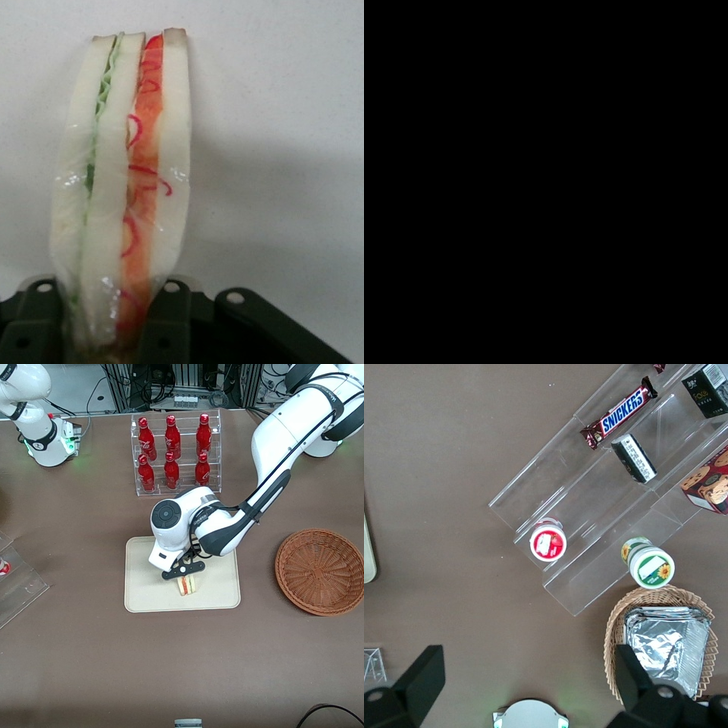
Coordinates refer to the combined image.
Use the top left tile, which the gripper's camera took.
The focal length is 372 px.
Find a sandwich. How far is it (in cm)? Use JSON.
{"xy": [123, 182], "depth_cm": 12.2}
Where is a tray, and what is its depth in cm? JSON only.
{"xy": [333, 96], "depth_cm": 18.9}
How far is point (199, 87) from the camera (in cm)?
19.3
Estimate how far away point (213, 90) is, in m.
0.19
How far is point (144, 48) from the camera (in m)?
0.17
